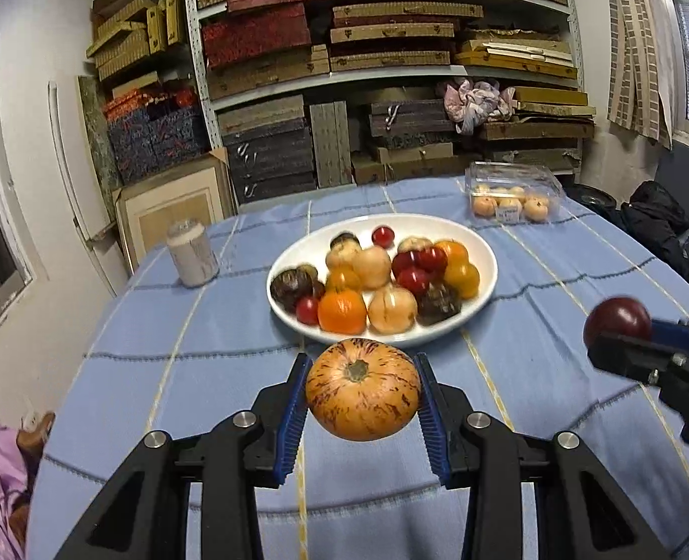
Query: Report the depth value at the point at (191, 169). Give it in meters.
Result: 1.189 m
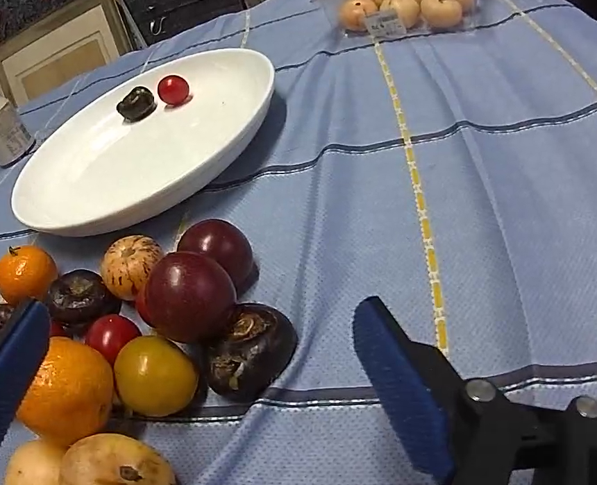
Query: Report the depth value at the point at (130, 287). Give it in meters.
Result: 0.220 m
